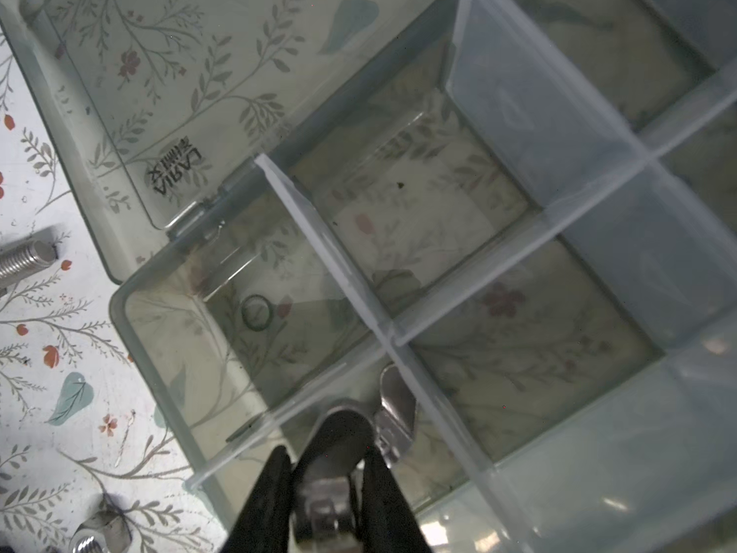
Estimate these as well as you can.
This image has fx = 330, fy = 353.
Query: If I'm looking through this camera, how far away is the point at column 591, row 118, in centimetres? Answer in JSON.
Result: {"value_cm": 8.9}
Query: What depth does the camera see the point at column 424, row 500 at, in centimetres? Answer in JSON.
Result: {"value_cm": 14.1}
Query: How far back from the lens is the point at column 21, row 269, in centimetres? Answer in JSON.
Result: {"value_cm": 15.1}
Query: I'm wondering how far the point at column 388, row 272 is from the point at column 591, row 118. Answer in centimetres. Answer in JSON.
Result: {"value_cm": 8.1}
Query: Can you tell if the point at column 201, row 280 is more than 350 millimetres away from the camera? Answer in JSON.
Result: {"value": false}
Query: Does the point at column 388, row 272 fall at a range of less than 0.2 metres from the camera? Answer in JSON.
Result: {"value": true}
